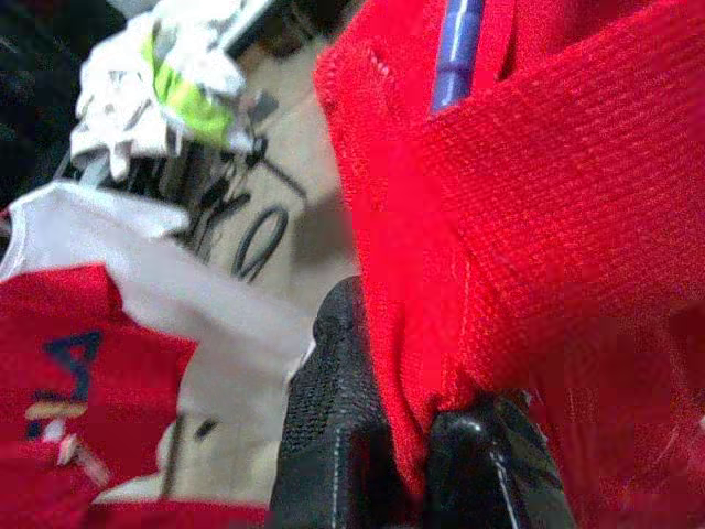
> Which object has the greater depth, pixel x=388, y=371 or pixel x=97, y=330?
pixel x=97, y=330
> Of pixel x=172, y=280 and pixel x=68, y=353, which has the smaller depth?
pixel x=68, y=353
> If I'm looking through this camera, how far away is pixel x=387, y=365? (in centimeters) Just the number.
6.1
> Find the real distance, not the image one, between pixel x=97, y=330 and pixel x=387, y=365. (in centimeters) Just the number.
78.0
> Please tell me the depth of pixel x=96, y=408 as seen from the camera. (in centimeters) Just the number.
70.8
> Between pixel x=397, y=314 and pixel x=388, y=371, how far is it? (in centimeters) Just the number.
0.8
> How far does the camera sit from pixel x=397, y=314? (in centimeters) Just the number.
6.1
